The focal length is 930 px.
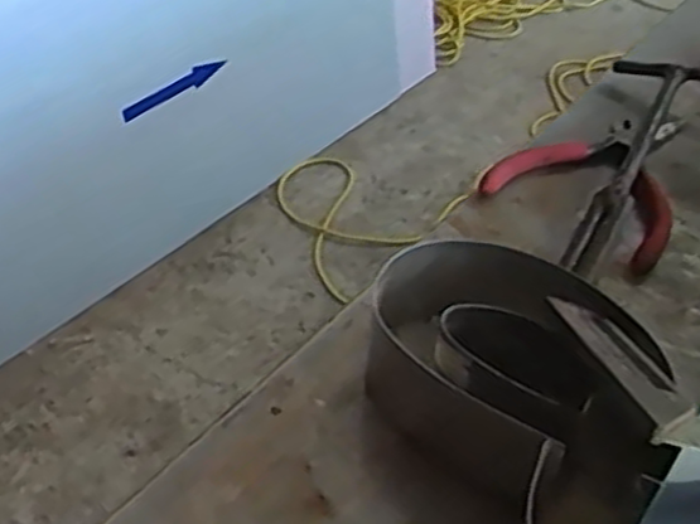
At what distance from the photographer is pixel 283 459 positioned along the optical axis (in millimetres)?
390

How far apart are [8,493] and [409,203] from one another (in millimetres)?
901

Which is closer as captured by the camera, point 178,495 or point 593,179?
point 178,495

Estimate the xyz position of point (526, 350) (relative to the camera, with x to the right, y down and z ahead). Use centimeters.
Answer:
(7.4, 3.7, 39.2)

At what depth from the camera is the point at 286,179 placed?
175.7 cm

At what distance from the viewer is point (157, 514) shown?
367mm

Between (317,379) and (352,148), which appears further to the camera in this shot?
(352,148)

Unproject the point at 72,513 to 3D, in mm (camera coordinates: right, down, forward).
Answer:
(-369, 335, 1218)

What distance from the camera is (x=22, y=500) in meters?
1.217

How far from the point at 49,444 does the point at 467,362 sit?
1.045 meters

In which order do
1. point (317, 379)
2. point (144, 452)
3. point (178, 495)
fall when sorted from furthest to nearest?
point (144, 452) → point (317, 379) → point (178, 495)

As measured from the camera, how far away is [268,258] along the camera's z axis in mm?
1620

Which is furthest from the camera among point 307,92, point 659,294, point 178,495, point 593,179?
point 307,92

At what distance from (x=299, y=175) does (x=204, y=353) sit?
0.492 meters

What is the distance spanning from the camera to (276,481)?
38.4 centimetres

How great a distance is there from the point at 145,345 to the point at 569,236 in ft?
3.416

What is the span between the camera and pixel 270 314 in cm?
151.2

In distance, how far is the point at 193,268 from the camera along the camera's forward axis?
1.585m

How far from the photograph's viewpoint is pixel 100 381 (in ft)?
4.561

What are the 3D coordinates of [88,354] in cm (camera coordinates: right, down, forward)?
(-40.8, 14.5, 143.1)

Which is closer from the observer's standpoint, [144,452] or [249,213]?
[144,452]

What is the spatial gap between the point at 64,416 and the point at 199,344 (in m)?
0.232

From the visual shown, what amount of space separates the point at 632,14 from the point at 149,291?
1729mm
